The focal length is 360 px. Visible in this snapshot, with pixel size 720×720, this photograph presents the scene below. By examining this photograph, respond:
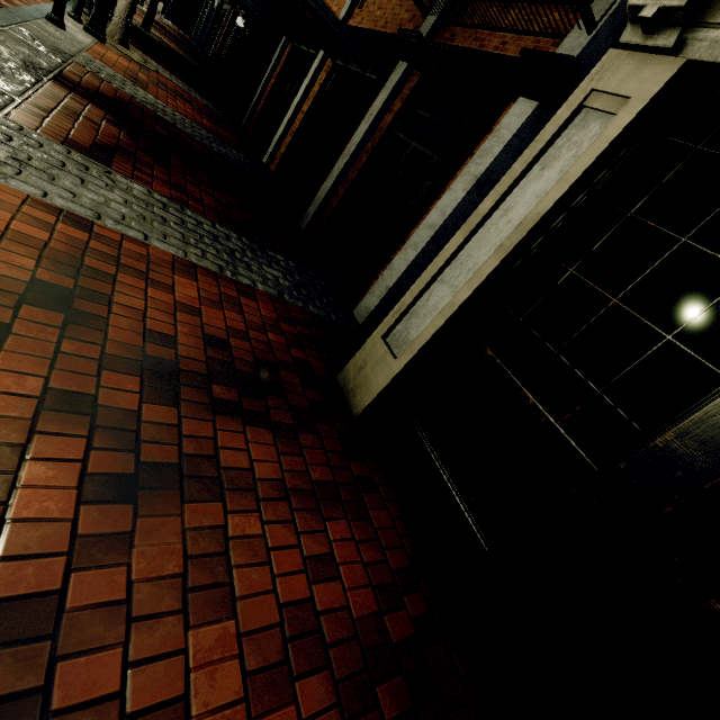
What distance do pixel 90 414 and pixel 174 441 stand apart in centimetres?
40

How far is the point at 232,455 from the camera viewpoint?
205cm

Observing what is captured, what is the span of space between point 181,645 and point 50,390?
126 centimetres

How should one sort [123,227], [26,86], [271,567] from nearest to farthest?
[271,567]
[123,227]
[26,86]

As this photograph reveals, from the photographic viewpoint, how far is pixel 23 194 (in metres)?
2.59

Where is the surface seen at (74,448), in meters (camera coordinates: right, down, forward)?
(-1.24, 0.38, 1.56)

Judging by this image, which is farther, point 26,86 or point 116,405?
point 26,86

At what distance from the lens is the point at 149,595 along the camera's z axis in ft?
4.43

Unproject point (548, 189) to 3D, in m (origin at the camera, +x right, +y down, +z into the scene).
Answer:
(1.25, -1.13, 2.38)

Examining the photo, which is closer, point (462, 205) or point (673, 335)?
point (673, 335)

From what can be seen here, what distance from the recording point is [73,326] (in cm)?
202

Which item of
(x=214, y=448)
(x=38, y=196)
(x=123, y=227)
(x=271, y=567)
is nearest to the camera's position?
(x=271, y=567)

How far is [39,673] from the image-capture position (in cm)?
106

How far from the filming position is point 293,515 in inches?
79.1

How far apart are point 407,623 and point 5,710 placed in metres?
1.63

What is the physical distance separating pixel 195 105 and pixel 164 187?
7267mm

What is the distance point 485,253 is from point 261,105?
40.6 feet

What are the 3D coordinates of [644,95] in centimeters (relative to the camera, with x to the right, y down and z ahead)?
(160, -149, 203)

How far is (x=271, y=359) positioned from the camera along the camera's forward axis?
2.99 m

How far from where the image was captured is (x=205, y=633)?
4.49ft

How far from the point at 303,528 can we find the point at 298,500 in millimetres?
169

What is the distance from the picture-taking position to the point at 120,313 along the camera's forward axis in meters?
2.32

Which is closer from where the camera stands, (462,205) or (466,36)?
(462,205)
